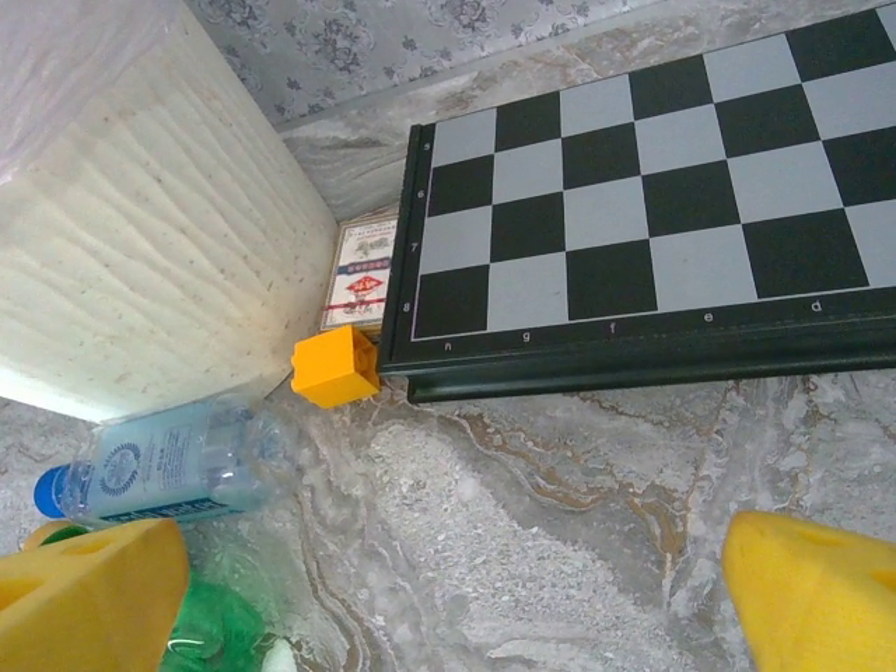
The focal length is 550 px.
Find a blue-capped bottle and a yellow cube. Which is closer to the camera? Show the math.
Blue-capped bottle: at (206, 458), depth ~ 27.2 cm
Yellow cube: at (333, 363), depth ~ 30.5 cm
Comparison: 27.2 < 30.5
Answer: blue-capped bottle
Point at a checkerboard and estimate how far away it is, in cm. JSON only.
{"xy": [697, 199], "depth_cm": 25.8}
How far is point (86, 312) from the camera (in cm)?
24.3
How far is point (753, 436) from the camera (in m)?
0.240
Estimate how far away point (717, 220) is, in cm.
24.9
